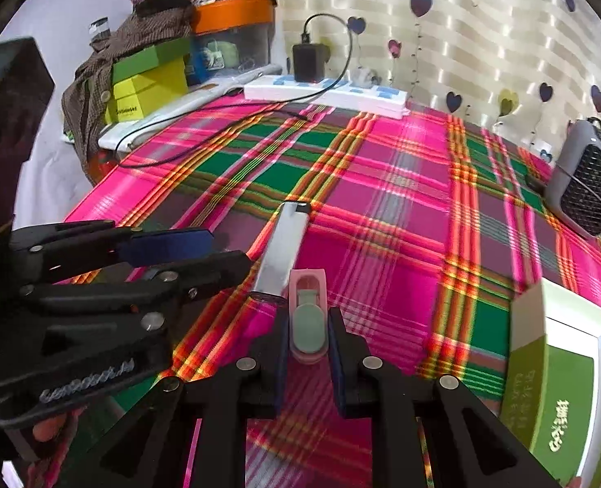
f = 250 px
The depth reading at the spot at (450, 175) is 9 inches.
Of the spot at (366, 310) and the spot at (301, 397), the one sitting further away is the spot at (366, 310).
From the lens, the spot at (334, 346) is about 4 inches away.
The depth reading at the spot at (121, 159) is 11 inches.
